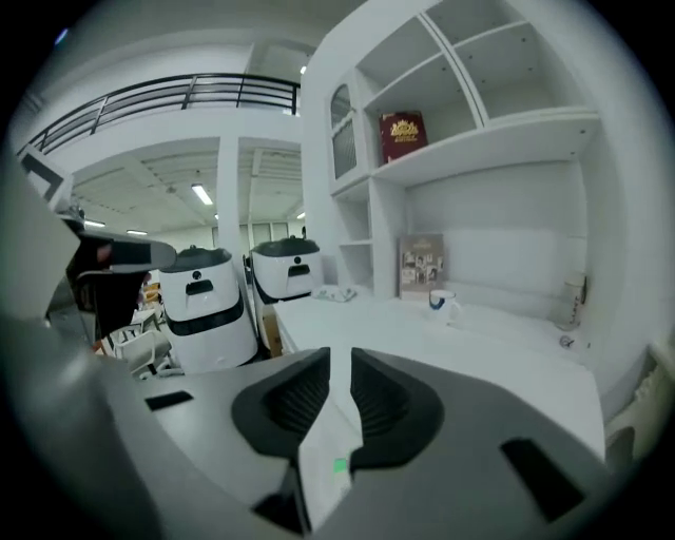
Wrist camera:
**Would you say point (232, 171) is behind point (265, 248), depth-wise, from the camera's view? Write 1 for yes and 0 for no.**
1

**Is point (291, 332) more than 300mm from where the picture was taken? Write 1 for yes and 0 for no.**
1

**Work out how far point (223, 275) is from the camera's viewpoint. In millimetres, please. Roughly is fine.**
I'd estimate 915mm.

**Which is the closer of the two, point (293, 270) or point (204, 191)?**
It's point (293, 270).

